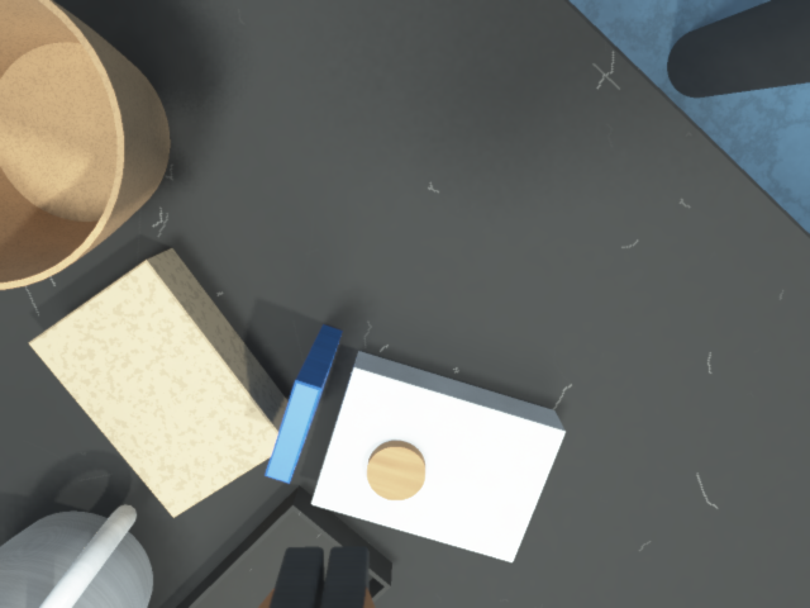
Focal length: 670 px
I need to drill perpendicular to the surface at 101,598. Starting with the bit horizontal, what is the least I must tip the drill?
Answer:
3°.
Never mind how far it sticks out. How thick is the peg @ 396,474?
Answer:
27 mm.
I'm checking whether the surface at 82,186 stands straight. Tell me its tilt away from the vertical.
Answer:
90°.
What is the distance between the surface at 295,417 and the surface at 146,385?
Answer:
85 mm.
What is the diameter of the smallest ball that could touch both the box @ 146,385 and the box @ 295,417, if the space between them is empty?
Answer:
4 mm.
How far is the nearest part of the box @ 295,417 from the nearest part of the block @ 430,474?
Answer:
10 mm.
